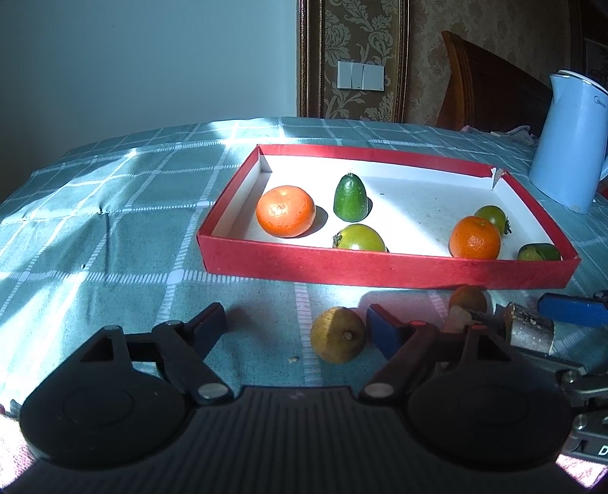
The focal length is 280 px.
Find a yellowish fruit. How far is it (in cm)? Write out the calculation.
Location: (338, 334)
Edge pixels: (309, 335), (366, 335)
Size in pixels = 366 - 309 = 57 px
Real size ≈ 2.9 cm
Depth = focal length · real size / size in pixels = 280 · 2.9 / 57 = 14.2 cm
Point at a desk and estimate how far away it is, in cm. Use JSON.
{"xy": [114, 236], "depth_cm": 23.0}
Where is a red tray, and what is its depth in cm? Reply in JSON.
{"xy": [387, 266], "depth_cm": 16.6}
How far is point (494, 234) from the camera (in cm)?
17.8
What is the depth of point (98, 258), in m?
0.20
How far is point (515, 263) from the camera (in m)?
0.15
